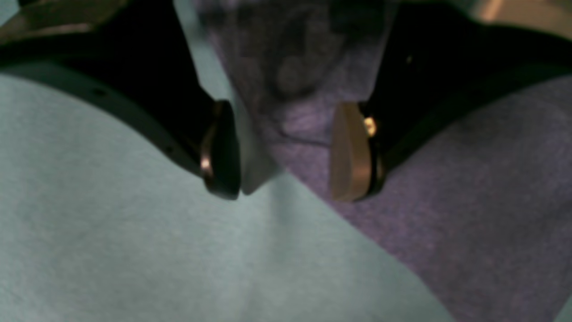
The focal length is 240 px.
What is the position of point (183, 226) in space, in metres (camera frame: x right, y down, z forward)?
(-0.048, 0.031, 0.112)

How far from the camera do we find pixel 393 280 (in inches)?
4.86

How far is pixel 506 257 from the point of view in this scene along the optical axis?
0.13 m

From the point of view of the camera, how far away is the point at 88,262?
0.349 ft

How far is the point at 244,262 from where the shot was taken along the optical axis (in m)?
0.11

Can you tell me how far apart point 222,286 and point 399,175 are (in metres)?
0.11

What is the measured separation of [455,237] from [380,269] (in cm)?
4.5

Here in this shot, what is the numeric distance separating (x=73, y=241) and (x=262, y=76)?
0.11m

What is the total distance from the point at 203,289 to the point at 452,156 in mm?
145

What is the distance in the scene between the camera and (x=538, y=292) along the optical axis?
135 millimetres

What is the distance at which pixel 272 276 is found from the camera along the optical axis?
0.12m

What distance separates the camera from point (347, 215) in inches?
4.85

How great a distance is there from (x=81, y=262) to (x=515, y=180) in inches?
8.92

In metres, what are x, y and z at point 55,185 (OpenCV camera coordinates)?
(-0.103, 0.011, 0.107)

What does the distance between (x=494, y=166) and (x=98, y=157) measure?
20.5 cm

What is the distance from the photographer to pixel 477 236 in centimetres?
13.1

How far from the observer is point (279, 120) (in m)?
0.12

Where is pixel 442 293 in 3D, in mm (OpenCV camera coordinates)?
(81, 69, 125)
